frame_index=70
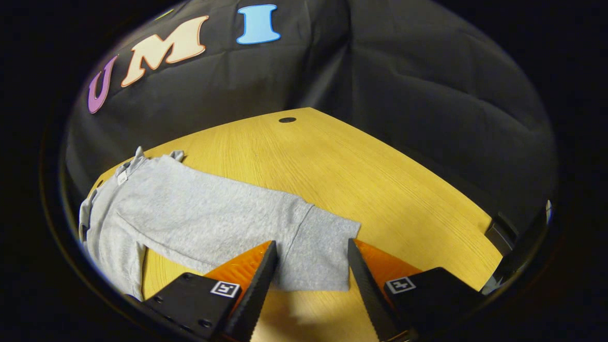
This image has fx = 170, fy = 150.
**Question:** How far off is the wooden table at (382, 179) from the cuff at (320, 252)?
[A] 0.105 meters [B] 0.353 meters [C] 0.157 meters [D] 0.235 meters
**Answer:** [C] 0.157 meters

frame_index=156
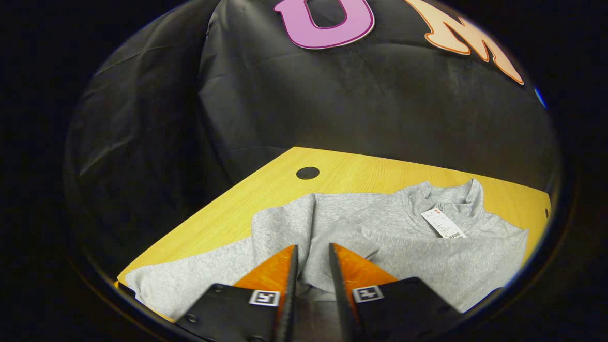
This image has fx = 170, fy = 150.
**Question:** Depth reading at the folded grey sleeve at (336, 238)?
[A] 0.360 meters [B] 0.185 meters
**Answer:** [B] 0.185 meters

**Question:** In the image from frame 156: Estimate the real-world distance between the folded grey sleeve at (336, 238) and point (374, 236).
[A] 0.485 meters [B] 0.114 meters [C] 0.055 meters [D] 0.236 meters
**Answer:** [C] 0.055 meters

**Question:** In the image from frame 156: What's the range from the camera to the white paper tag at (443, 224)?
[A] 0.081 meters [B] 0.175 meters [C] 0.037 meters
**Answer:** [B] 0.175 meters

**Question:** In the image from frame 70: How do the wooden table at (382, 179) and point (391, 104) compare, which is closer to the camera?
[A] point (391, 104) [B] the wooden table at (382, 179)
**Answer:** [B] the wooden table at (382, 179)

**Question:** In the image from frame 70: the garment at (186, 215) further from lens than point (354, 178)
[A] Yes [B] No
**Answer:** [B] No

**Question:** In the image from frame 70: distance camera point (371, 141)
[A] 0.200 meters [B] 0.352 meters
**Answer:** [B] 0.352 meters

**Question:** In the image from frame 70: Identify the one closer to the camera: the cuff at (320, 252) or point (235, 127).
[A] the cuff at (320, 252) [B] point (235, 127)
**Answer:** [A] the cuff at (320, 252)

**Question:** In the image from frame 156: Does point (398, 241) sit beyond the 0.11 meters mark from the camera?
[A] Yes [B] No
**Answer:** [A] Yes

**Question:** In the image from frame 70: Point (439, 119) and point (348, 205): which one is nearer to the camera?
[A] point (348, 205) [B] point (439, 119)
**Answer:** [A] point (348, 205)

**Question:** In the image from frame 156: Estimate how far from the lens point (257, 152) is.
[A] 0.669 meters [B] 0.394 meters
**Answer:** [A] 0.669 meters

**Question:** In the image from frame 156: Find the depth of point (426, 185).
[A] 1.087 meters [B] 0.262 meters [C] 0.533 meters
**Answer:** [B] 0.262 meters

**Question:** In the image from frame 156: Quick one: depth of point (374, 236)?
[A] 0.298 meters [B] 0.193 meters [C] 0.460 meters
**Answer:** [B] 0.193 meters

